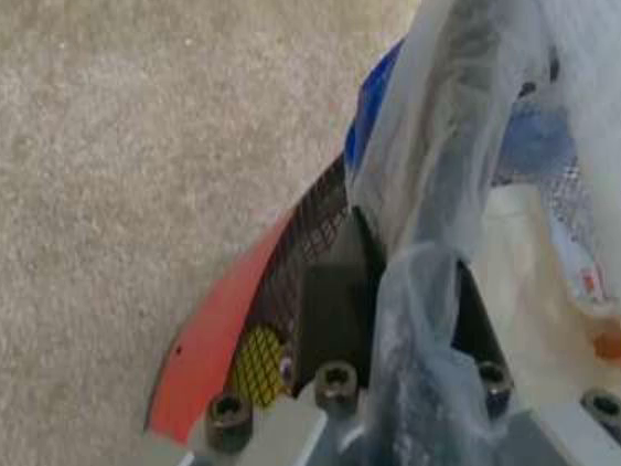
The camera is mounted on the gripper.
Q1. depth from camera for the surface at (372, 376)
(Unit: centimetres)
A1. 9.9 cm

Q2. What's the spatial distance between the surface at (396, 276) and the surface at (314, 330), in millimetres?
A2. 19 mm

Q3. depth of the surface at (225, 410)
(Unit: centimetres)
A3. 9.7 cm

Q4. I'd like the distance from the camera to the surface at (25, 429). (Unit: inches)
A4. 11.4 in

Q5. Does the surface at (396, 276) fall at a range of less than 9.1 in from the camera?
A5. yes

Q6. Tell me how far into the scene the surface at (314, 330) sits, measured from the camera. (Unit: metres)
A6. 0.110 m

